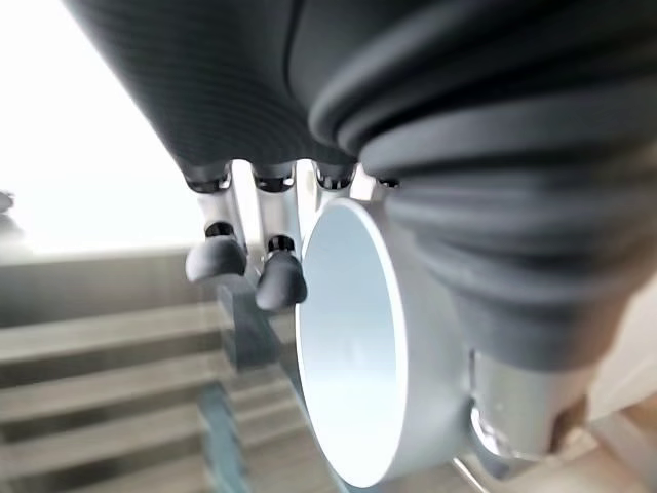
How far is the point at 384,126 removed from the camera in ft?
0.199

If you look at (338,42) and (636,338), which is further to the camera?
(636,338)

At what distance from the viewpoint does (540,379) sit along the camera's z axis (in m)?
0.063

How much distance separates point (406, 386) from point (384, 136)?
2.32 inches

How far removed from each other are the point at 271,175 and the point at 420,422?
0.318ft

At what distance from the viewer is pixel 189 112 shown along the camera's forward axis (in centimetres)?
7.2

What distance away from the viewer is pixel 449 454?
86 millimetres

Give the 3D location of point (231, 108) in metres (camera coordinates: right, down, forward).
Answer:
(-0.023, -0.034, 0.071)

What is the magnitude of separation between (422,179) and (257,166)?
0.242 feet

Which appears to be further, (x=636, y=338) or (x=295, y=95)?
(x=636, y=338)

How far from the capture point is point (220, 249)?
0.435 feet

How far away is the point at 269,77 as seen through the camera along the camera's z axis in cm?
6.1

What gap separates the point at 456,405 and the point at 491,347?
30 millimetres

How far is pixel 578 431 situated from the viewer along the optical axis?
7.7 centimetres

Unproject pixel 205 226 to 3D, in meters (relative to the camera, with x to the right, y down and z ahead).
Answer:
(-0.057, -0.017, 0.143)

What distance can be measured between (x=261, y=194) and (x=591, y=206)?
0.379 ft

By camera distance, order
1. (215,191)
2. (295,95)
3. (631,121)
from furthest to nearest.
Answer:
(215,191) → (295,95) → (631,121)

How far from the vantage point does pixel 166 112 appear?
2.83 inches

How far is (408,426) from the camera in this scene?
0.084 meters

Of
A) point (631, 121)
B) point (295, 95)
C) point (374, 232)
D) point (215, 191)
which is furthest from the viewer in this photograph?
point (215, 191)

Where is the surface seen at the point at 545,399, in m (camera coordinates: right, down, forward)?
(0.043, 0.028, 0.067)

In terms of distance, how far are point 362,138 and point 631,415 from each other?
17.0cm
